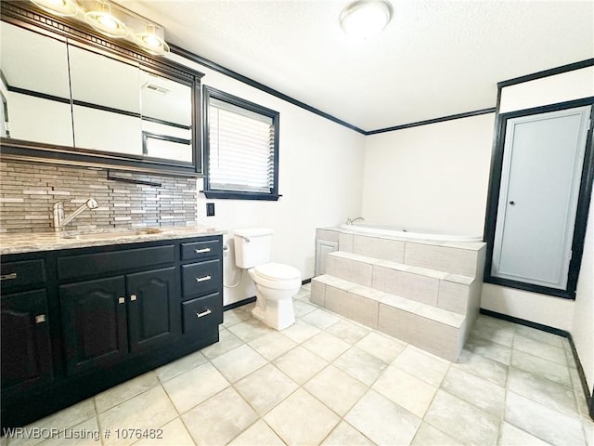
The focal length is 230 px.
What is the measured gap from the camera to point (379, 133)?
3.68 meters

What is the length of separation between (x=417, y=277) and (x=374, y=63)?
1.85m

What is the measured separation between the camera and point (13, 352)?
105 centimetres

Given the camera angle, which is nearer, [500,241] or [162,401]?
[162,401]

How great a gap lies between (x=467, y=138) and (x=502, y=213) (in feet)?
3.80

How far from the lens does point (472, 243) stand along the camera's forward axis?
2.28m

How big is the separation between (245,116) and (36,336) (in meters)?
2.14

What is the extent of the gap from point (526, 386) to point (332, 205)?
96.8 inches

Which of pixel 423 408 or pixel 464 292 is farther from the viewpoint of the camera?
pixel 464 292

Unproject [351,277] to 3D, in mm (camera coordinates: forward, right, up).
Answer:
(2463, 573, -573)

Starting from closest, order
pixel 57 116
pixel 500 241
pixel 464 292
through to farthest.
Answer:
1. pixel 57 116
2. pixel 464 292
3. pixel 500 241

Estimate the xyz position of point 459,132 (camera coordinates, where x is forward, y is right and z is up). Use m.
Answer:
(2.97, 2.07, 1.15)

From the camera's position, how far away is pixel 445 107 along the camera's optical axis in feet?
9.16

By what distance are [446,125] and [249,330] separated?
340 centimetres

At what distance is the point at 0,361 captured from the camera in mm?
1021

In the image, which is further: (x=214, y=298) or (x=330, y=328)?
(x=330, y=328)

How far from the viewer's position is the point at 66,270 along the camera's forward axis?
1.16 metres

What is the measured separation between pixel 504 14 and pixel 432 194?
2.10 meters

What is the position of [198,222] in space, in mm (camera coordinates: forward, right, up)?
(2043, -865, 4)

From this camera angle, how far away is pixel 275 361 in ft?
5.32

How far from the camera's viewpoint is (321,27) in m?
1.55

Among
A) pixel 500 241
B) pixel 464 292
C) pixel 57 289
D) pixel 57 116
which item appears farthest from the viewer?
pixel 500 241

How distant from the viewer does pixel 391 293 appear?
2197 millimetres
